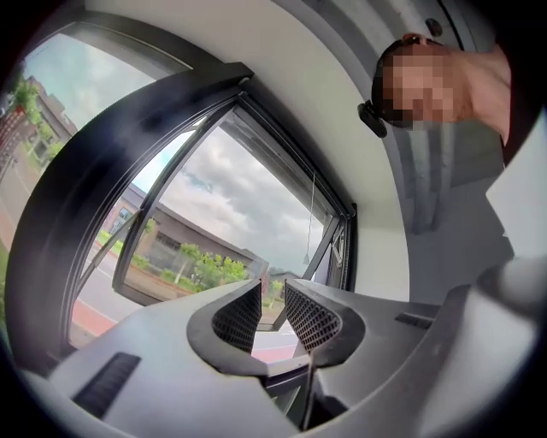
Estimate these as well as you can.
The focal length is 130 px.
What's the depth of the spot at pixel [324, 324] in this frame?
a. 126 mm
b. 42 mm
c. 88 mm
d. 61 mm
d
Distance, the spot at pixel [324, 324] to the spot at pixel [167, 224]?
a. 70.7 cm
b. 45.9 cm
b
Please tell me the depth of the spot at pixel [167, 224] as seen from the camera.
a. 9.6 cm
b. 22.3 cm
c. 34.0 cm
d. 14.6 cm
c
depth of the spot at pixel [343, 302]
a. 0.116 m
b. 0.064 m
b
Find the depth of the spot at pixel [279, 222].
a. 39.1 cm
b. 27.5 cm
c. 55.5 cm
c
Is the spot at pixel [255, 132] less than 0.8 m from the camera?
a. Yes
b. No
a
